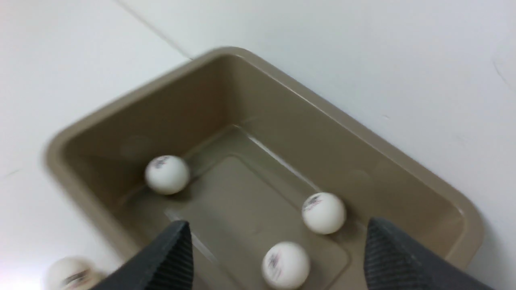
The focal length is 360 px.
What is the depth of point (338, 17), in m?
0.297
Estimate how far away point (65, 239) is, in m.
0.347
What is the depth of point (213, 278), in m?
0.329
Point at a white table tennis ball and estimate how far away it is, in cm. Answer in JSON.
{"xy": [285, 265], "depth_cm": 30.5}
